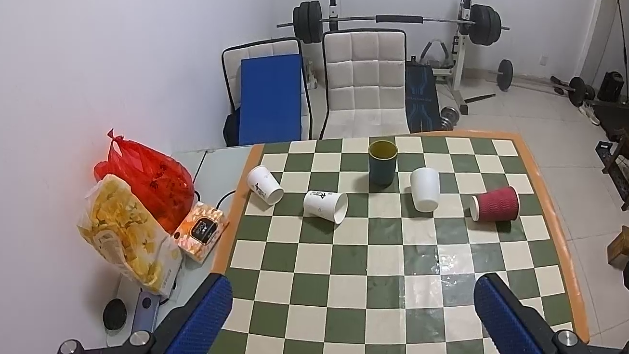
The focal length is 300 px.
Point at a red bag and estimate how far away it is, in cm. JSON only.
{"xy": [145, 175], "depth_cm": 60.7}
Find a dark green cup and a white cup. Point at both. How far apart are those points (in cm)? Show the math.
Dark green cup: at (382, 161), depth ≈ 68.6 cm
White cup: at (425, 189), depth ≈ 66.9 cm
Gap in the image plane ≈ 11.7 cm
Depth gap = 68.6 - 66.9 = 1.7 cm
Straight-line distance = √(gap in the image plane² + depth gap²) = √(11.7² + 1.7²) = 11.8 cm
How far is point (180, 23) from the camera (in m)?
0.859
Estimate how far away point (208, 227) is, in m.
0.640
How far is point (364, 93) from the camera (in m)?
1.433
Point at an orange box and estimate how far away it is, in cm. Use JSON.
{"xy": [202, 231], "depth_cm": 63.2}
